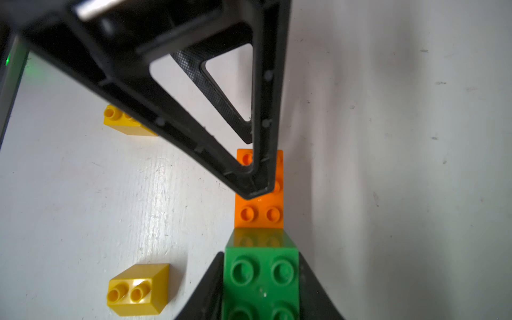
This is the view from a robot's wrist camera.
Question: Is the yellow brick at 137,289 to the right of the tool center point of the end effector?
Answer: No.

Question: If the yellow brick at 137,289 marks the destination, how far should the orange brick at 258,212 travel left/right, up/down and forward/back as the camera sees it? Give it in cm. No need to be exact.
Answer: Left 9 cm; down 6 cm; forward 2 cm.

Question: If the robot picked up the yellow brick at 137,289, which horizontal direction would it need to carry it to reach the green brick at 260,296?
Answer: Right.

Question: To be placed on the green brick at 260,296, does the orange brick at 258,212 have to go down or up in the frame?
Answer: Down.

